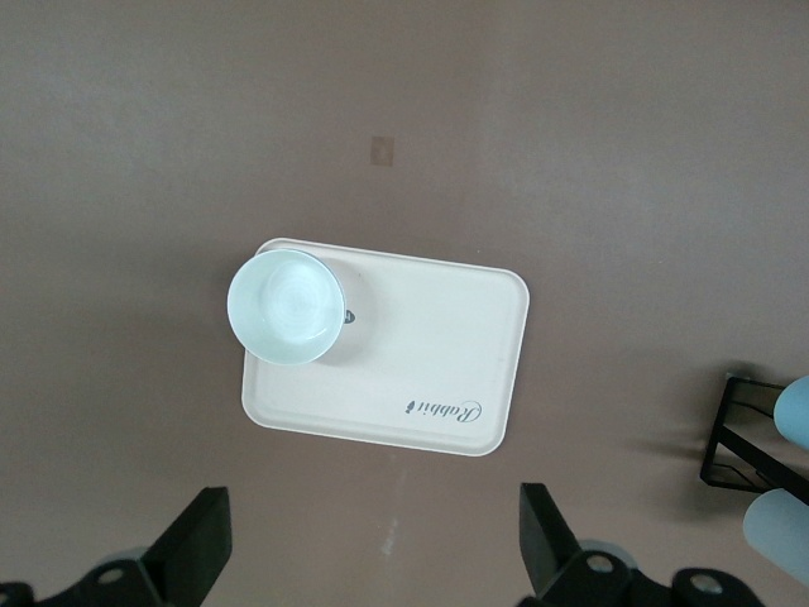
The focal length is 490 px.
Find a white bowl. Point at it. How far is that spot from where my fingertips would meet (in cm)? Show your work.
Where the fingertips would meet: pixel (377, 494), depth ~ 16.4 cm
White bowl: pixel (285, 296), depth ~ 53.2 cm
Forward = object depth - fingertip depth = 53.2 - 16.4 = 36.8 cm
Right of the fingertips ~ -12.4 cm
Down from the fingertips ~ -7.6 cm
Total distance = sqrt(forward**2 + right**2 + down**2) = sqrt(36.8**2 + (-12.4)**2 + (-7.6)**2) = 39.6 cm
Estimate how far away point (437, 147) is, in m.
0.524
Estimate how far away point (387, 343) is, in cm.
56.1
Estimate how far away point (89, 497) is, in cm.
60.5
